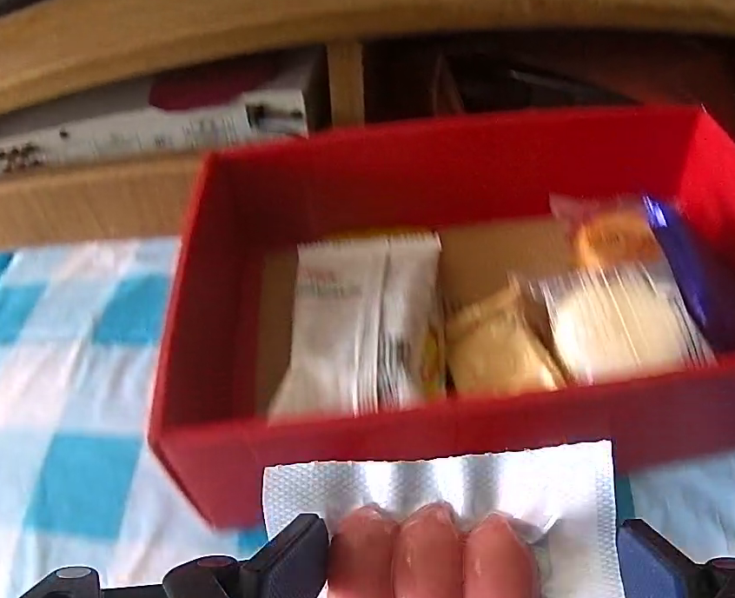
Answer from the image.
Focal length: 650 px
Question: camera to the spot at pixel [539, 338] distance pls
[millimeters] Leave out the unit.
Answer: 276

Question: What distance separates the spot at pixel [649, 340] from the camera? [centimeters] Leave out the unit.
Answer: 24.6

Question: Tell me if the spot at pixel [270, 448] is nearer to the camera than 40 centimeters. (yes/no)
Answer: Yes.

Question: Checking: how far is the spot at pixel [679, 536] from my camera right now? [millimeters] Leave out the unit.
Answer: 229

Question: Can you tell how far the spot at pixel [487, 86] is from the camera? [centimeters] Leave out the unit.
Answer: 42.6

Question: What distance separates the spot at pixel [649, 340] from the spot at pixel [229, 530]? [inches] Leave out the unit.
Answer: 7.5

